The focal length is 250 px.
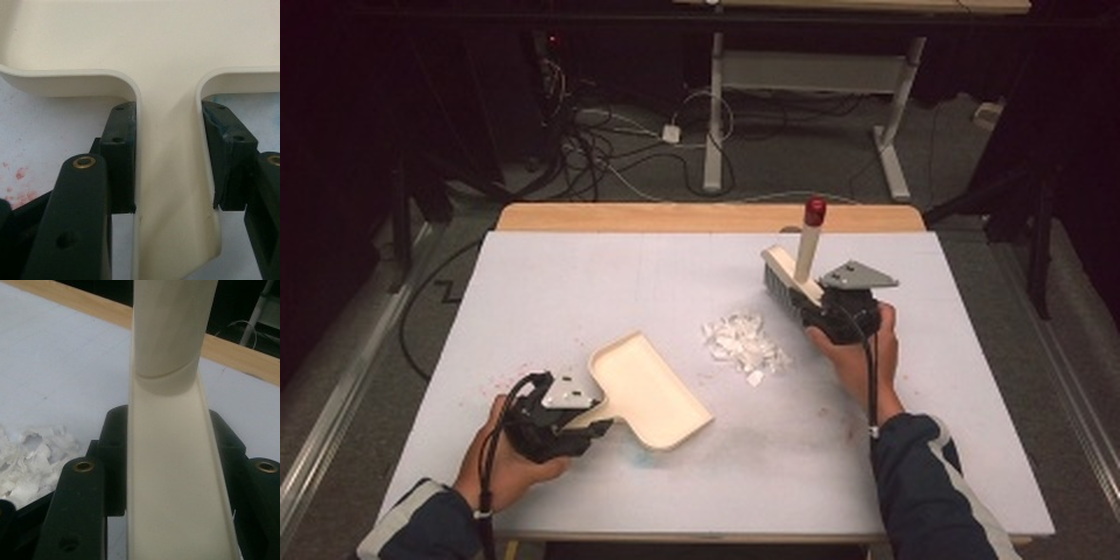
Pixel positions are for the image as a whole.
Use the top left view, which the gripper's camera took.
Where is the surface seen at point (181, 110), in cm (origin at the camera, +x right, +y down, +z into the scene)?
(1.8, -1.3, 11.0)

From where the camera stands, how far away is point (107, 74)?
9.6 centimetres

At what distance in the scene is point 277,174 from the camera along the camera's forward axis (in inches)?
2.55

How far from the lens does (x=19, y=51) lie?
126 mm

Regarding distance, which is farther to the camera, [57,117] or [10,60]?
[57,117]

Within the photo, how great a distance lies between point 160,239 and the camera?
0.09 meters

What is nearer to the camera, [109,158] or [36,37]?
[109,158]

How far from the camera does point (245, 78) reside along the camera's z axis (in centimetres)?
9.9

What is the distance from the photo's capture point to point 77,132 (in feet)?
0.46

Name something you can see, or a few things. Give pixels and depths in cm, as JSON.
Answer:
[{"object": "handle", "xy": [168, 175], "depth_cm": 10.0}]

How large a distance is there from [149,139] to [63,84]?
42 mm

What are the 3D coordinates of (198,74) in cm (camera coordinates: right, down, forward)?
(2.8, -3.1, 11.7)

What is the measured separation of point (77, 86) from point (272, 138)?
0.10 meters

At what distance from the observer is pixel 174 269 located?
3.39 inches

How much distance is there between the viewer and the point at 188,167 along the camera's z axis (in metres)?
0.10

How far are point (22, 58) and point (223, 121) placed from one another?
0.10 meters

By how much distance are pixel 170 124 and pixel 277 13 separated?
0.09 meters

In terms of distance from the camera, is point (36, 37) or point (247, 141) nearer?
point (247, 141)
